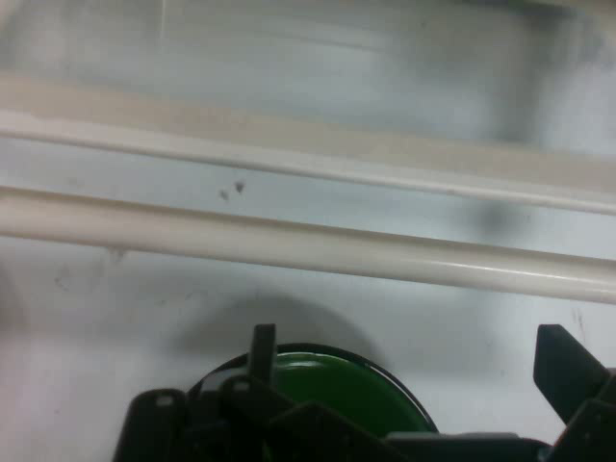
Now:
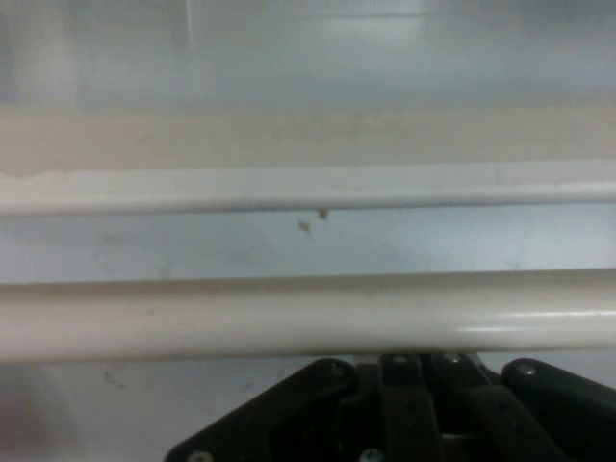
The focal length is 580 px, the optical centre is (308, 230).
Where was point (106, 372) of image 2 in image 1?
[56, 278]
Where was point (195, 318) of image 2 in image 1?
[131, 222]
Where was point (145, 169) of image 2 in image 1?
[116, 127]
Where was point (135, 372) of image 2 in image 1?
[78, 281]
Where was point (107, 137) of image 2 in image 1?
[95, 105]
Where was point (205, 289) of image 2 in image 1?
[140, 207]
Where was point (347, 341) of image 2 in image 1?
[221, 248]
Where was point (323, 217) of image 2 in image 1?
[237, 191]
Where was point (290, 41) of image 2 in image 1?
[233, 59]
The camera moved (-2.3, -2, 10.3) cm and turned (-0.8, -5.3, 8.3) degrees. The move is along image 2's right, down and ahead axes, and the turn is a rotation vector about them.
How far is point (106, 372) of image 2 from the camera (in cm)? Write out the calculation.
Same point in image 1: (56, 278)
Lens distortion: small
Corrected for the turn = (56, 278) rotated by (0.8, 5.3, -8.3) degrees = (126, 299)
Disparity in y = 299 − 372 = -73 px
Pixels from centre = 299 − 230 = 69 px
Depth = (focal length × move down − pixels from centre × move ahead) ÷ disparity = (580 × (-2) − 69 × 10.3) ÷ (-73) = (-1160 − 710.7) ÷ (-73) = -1870.7 ÷ (-73) = 25.6 cm
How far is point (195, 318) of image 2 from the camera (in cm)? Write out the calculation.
Same point in image 1: (131, 222)
Lens distortion: small
Corrected for the turn = (131, 222) rotated by (0.8, 5.3, -8.3) degrees = (188, 235)
Disparity in y = 235 − 318 = -83 px
Pixels from centre = 235 − 230 = 5 px
Depth = (focal length × move down − pixels from centre × move ahead) ÷ disparity = (580 × (-2) − 5 × 10.3) ÷ (-83) = (-1160 − 51.5) ÷ (-83) = -1211.5 ÷ (-83) = 14.6 cm
